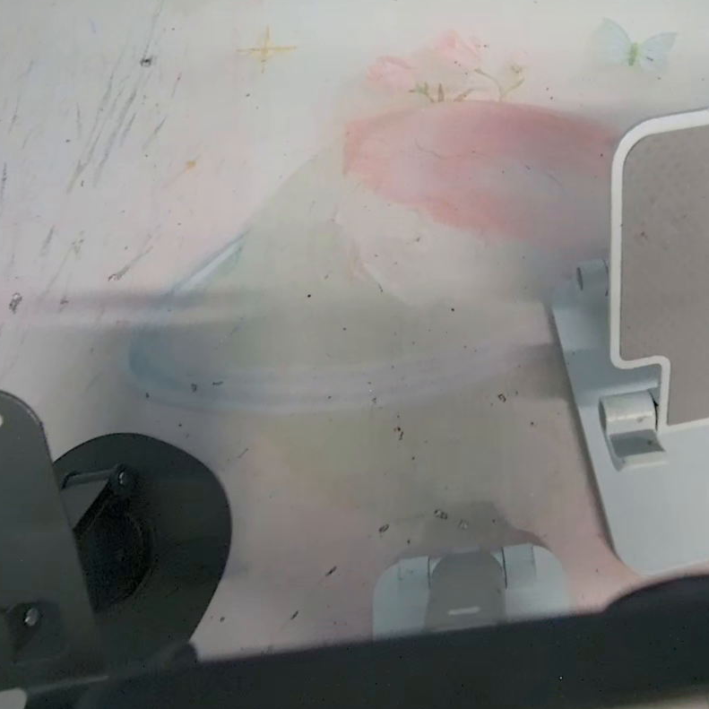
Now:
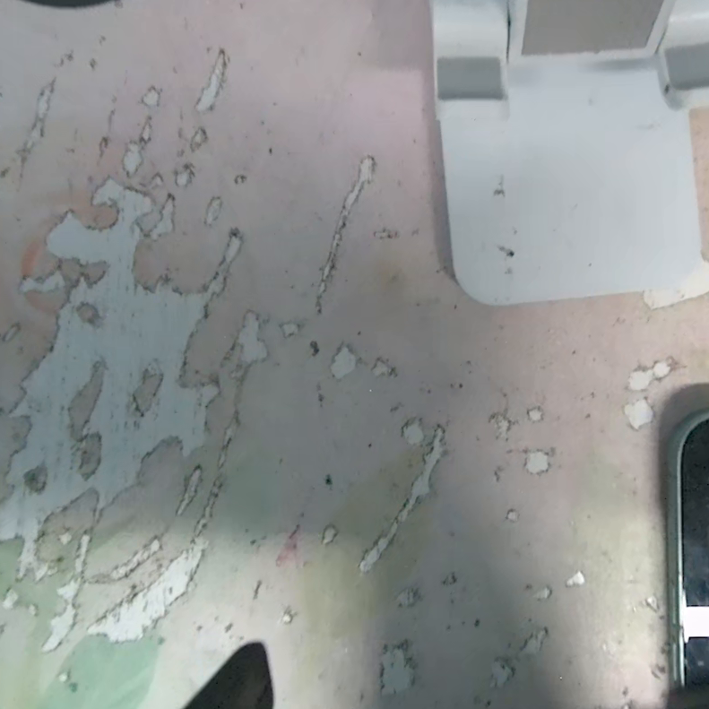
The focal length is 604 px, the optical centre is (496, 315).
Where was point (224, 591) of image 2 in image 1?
out of view
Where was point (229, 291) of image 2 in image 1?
out of view
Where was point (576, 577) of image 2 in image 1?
out of view
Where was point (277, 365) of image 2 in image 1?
out of view
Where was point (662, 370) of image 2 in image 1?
out of view
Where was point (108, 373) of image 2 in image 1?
out of view
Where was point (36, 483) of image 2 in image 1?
out of view
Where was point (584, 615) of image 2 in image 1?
out of view
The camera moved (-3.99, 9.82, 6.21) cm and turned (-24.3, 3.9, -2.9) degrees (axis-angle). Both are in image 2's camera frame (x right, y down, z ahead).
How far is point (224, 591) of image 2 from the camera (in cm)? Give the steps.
In image 1: out of view, so can't triangulate
Estimated depth ≈ 15.8 cm
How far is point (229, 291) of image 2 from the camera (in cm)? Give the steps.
In image 1: out of view, so can't triangulate
Estimated depth ≈ 15.9 cm
